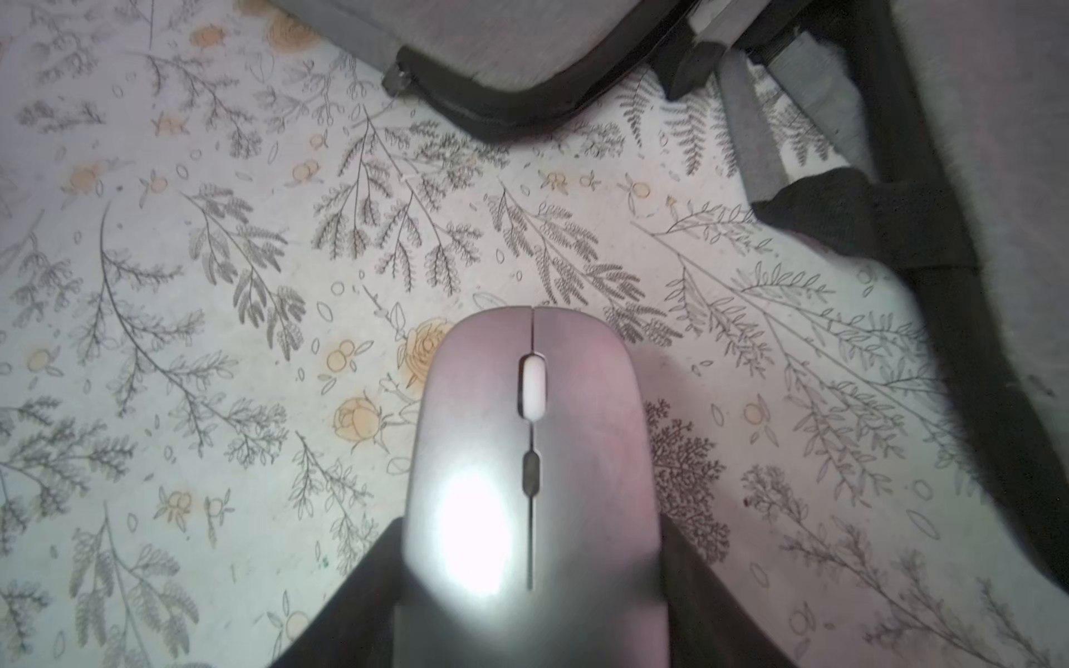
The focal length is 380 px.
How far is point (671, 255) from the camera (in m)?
0.175
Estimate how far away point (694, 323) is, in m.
0.164
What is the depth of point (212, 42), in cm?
23.0
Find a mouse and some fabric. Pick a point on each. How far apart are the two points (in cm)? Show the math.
Mouse: pixel (532, 530), depth: about 7.6 cm
Fabric: pixel (825, 499), depth: about 13.9 cm
Gap in the image plane: about 11.2 cm
Depth gap = 13.9 - 7.6 = 6.3 cm
Total distance = sqrt(gap in the image plane^2 + depth gap^2) = sqrt(11.2^2 + 6.3^2) = 12.9 cm
